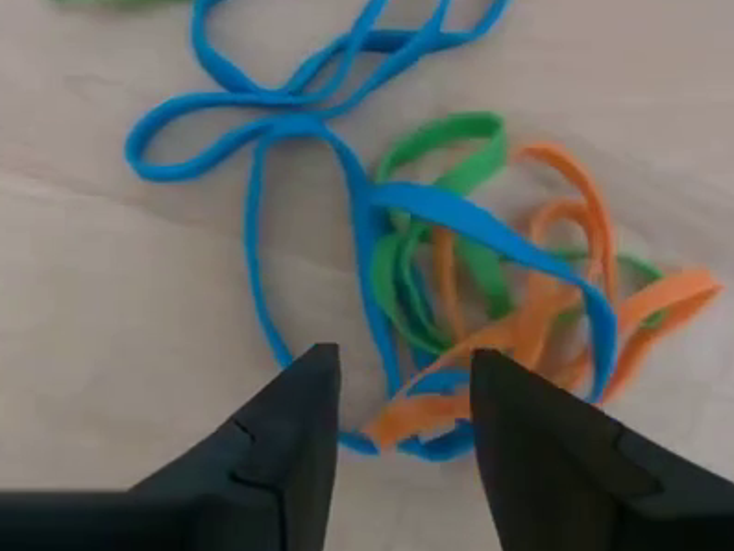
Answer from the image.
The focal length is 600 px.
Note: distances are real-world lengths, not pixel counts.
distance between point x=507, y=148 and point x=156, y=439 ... 4.1 inches
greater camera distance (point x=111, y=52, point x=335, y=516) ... Point x=335, y=516
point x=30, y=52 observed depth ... 4.8 inches
